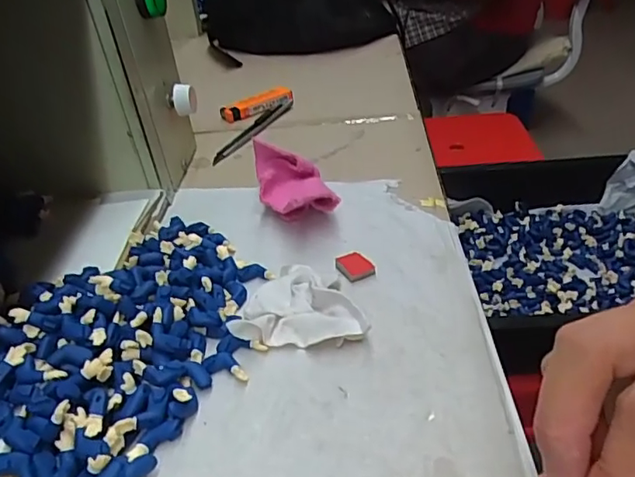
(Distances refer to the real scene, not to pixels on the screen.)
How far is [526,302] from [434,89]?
66.8 cm

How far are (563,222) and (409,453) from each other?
0.584 metres

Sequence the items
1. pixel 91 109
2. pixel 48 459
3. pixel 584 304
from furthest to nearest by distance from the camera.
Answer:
pixel 584 304 > pixel 91 109 > pixel 48 459

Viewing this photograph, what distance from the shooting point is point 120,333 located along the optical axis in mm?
303

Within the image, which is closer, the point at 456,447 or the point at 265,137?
the point at 456,447

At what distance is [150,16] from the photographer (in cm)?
41.7

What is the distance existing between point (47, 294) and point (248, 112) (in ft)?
1.024

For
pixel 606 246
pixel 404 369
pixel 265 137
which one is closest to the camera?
pixel 404 369

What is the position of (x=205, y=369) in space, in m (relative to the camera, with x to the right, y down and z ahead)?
(-0.061, 0.071, 0.298)

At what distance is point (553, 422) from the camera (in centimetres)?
15.4

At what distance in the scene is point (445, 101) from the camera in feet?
3.933

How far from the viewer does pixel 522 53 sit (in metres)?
1.167

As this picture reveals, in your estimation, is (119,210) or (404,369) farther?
(119,210)

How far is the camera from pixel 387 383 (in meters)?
0.284

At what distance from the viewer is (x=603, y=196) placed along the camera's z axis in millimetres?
751

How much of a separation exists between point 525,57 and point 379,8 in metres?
0.537

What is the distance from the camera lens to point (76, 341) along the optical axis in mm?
294

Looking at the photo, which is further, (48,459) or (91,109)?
(91,109)

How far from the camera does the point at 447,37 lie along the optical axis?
1.120m

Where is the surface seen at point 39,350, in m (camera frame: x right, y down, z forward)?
(-0.148, 0.060, 0.292)

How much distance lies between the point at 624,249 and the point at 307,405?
22.51 inches

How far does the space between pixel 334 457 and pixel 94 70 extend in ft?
0.997

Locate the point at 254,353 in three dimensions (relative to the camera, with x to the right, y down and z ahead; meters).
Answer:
(-0.036, 0.065, 0.310)
